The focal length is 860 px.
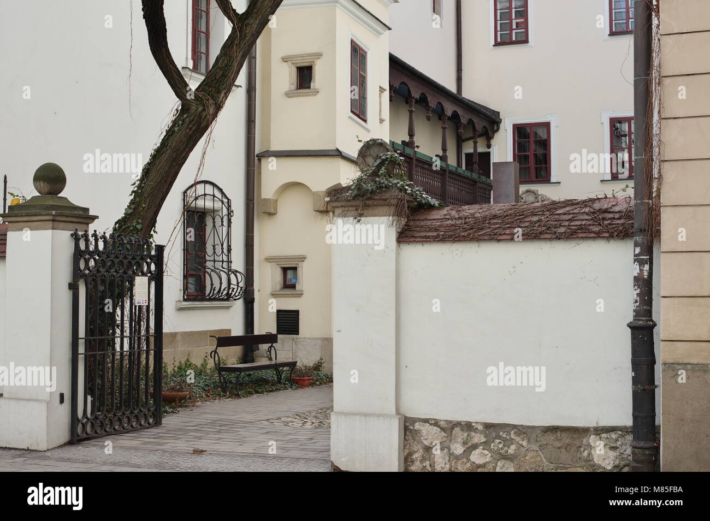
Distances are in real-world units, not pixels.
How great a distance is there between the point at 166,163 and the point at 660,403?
627 cm

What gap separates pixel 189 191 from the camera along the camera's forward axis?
48.6 feet

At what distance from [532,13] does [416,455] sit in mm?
20936

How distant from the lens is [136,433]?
988 centimetres

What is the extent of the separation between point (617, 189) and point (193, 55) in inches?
535

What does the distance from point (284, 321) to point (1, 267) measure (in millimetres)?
7907

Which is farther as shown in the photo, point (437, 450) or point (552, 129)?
point (552, 129)

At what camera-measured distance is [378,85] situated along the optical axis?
733 inches

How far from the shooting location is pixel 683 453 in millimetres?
6305

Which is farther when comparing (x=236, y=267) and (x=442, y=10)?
(x=442, y=10)

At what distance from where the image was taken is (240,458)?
8.32 metres

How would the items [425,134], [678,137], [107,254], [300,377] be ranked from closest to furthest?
[678,137] < [107,254] < [300,377] < [425,134]

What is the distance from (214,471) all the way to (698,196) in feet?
15.2

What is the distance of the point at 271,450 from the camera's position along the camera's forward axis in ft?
28.5

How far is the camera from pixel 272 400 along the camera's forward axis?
13.4 meters

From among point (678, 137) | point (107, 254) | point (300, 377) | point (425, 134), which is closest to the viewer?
point (678, 137)

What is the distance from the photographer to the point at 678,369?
6.35m

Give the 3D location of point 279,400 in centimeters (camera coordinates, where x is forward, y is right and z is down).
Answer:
(1337, -117, 216)

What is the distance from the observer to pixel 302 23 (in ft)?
55.5

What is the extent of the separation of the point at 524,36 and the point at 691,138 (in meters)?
20.3

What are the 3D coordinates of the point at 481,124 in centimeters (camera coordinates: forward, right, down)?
(2497, 365, -394)

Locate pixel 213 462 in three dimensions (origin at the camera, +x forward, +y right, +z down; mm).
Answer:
(8109, -1330, 1899)
